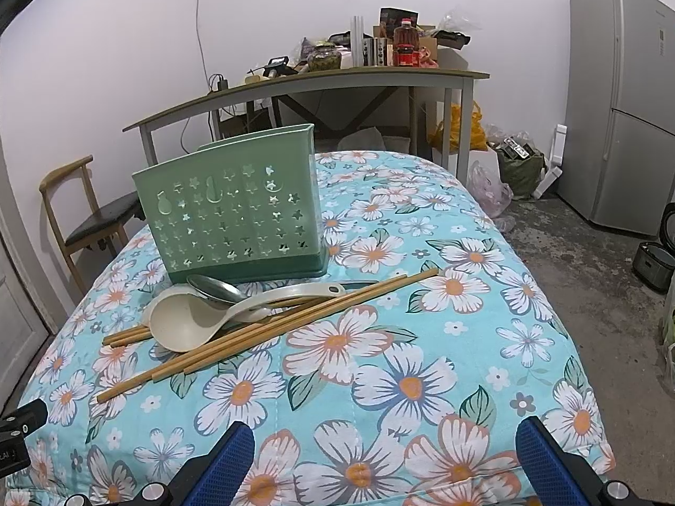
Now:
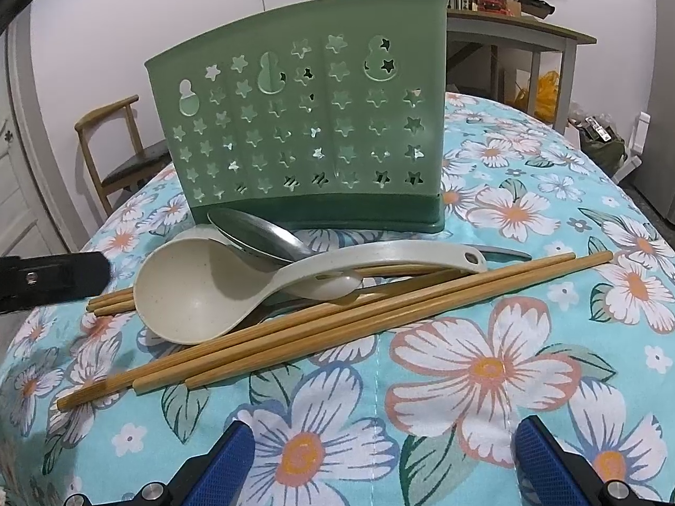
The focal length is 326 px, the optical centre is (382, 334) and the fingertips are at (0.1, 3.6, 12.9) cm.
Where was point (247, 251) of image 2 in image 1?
[210, 299]
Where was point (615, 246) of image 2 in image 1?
[446, 263]
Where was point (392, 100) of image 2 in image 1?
[283, 201]
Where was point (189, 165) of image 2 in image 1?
[167, 245]
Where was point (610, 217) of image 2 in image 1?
[452, 242]
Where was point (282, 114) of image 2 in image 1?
[222, 214]
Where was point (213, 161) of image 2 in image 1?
[182, 243]
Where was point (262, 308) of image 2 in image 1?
[221, 330]
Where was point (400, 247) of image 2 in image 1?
[289, 289]
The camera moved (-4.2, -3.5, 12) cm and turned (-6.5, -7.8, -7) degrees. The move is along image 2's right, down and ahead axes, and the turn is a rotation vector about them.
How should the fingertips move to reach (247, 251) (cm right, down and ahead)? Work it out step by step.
Match in image 1: (210, 299)
Lens distortion: too large to triangulate
Depth: about 15.2 cm
Right of the camera: about -6.9 cm
Down from the camera: about -4.2 cm
Offset = (right, down, depth) - fingertips = (-6.9, -4.2, 15.2) - (0.1, 3.6, 12.9) = (-7.0, -7.8, 2.3) cm
Is that point where the fingertips would close? no
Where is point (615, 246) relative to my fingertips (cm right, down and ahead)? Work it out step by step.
Match in image 1: (446, 263)
Lens distortion: too large to triangulate
Depth: about 17.0 cm
Right of the camera: about 15.5 cm
Down from the camera: about -5.8 cm
Offset = (right, down, depth) - fingertips = (15.5, -5.8, 17.0) - (0.1, 3.6, 12.9) = (15.4, -9.4, 4.1) cm
Is that point where the fingertips would close? no
